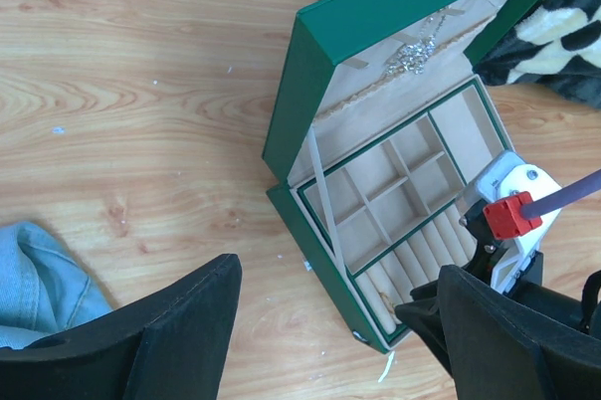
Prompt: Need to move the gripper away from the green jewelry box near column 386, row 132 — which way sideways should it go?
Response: left

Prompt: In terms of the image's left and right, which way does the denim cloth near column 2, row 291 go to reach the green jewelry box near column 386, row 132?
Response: right

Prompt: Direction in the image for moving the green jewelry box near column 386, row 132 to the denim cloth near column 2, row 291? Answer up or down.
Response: down

